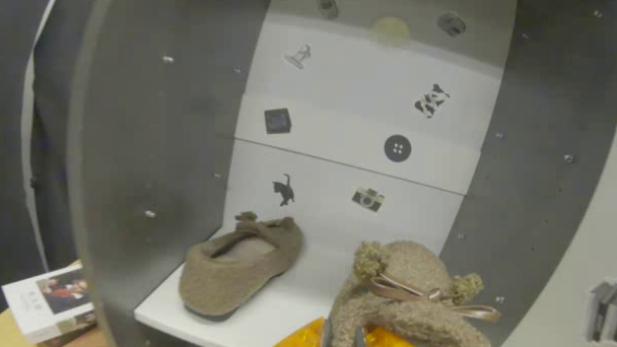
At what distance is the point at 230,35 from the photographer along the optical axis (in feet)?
1.198

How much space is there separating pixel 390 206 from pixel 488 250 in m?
0.179

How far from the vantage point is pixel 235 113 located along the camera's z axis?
462 mm

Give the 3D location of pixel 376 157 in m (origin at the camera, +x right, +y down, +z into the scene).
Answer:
(0.097, -0.027, 0.467)

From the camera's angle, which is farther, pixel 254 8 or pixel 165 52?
pixel 254 8

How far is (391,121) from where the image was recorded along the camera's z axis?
45.3 cm

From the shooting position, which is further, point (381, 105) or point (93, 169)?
point (381, 105)

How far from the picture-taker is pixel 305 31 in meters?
0.442

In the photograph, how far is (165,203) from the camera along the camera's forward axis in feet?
1.088

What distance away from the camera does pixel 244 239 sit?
39.2cm

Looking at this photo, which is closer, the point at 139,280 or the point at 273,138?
the point at 139,280

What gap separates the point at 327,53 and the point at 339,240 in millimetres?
322

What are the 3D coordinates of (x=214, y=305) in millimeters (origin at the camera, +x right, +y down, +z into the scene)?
(-95, 145, 292)

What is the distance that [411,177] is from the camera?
465 mm

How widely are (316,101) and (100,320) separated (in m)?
0.408

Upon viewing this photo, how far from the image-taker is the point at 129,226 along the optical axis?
0.271m

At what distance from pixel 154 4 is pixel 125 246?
23.8 cm

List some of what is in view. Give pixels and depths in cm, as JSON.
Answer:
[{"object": "white bottom shelf", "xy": [248, 326], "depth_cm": 31.6}, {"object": "shoe cabinet", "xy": [166, 127], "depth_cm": 29.9}]
